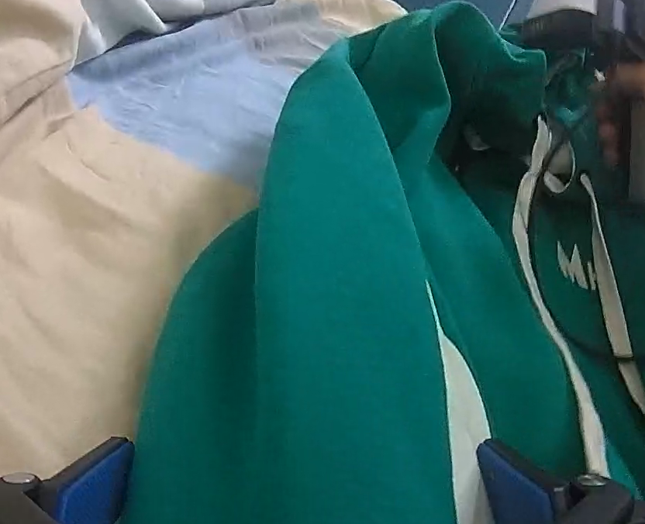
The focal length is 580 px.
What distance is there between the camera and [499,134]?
1.213ft

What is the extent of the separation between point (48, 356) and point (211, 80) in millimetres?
263

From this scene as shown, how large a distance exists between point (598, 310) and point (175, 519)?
29.8cm

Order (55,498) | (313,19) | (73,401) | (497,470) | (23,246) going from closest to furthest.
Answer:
1. (55,498)
2. (497,470)
3. (73,401)
4. (23,246)
5. (313,19)

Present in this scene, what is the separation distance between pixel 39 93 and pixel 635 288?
0.362 m

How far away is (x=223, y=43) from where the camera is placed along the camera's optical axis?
1.402ft

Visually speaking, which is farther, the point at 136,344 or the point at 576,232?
the point at 576,232

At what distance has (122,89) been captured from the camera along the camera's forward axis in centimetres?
33.5

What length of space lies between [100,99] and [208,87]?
0.281 ft

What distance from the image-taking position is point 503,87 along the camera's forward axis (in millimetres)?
343

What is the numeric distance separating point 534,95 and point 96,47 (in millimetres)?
267

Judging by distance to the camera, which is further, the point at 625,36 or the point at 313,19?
the point at 313,19

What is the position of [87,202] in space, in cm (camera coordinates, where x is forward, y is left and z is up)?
(24.5, 10.4, 2.8)

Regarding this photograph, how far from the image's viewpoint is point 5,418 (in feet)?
0.497

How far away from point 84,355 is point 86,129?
15.1 centimetres

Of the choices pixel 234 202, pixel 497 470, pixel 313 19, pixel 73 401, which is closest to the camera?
pixel 497 470

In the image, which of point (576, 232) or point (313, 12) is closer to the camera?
point (576, 232)

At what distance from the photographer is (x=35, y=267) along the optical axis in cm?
20.2

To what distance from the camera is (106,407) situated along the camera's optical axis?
0.567 feet

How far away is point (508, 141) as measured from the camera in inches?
14.59

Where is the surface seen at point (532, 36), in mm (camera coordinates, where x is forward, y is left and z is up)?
(364, -144, 157)

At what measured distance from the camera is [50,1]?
0.819 feet

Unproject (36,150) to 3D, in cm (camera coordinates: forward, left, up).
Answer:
(25.2, 13.5, 5.5)
